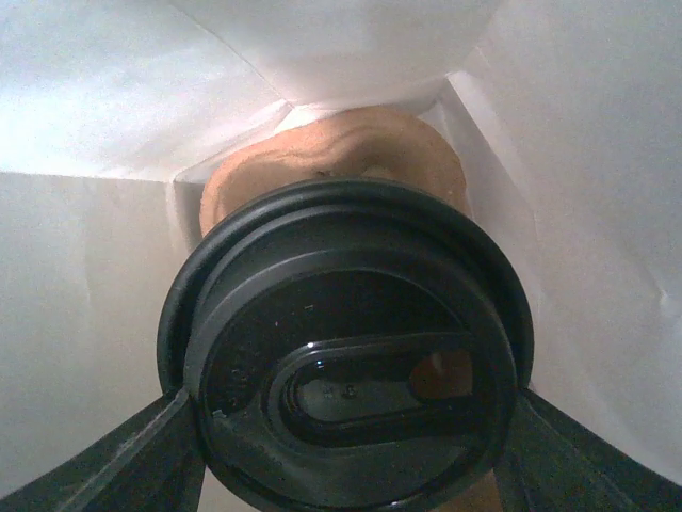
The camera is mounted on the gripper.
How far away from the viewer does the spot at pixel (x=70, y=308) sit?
About 0.181 metres.
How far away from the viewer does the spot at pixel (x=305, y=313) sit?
About 0.090 metres.
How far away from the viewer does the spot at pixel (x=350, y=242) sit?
About 0.087 metres.
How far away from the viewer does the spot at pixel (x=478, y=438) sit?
About 0.092 metres.
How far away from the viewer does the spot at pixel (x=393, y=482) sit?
About 0.096 metres.
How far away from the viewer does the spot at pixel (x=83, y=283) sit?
About 0.183 metres.
